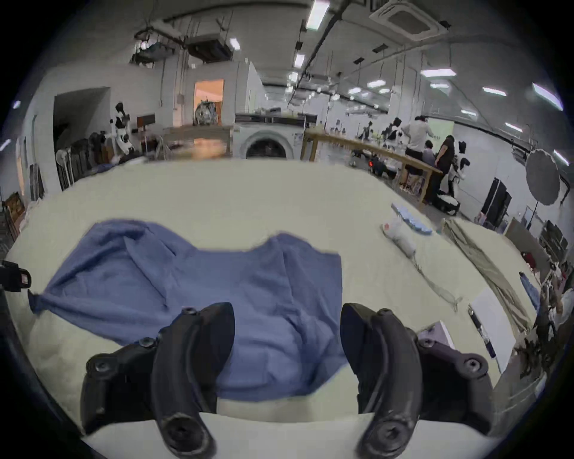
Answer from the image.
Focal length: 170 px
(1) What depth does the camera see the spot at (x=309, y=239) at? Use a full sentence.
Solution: Looking through the camera, the spot at (x=309, y=239) is about 35.8 centimeters away.
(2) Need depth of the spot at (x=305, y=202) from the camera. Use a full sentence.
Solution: In camera coordinates, the spot at (x=305, y=202) has a depth of 50.6 centimeters.
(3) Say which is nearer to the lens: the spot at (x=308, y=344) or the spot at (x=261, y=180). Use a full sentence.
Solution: Of the spot at (x=261, y=180) and the spot at (x=308, y=344), the one nearer the lens is the spot at (x=308, y=344).
